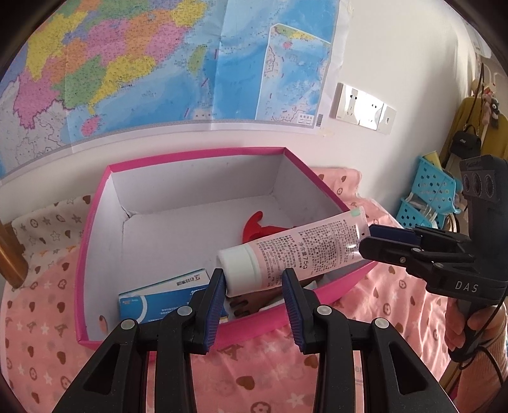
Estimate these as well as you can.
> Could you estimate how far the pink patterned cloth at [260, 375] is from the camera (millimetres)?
166
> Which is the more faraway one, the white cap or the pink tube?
pink tube
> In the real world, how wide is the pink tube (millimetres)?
39
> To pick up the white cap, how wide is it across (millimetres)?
19
